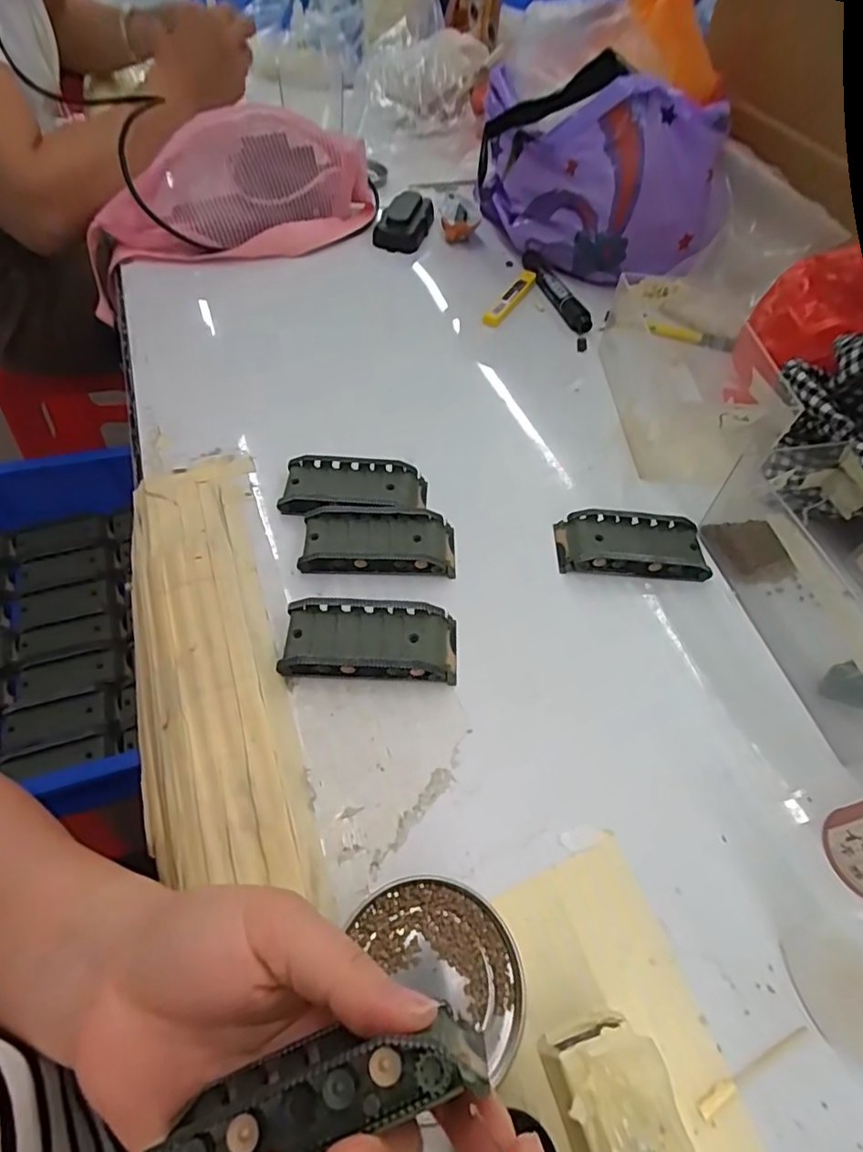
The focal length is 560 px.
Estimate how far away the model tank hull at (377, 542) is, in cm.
36.3
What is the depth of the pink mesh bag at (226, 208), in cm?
58.4
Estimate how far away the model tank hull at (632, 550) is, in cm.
37.7
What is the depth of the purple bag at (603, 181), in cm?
55.3
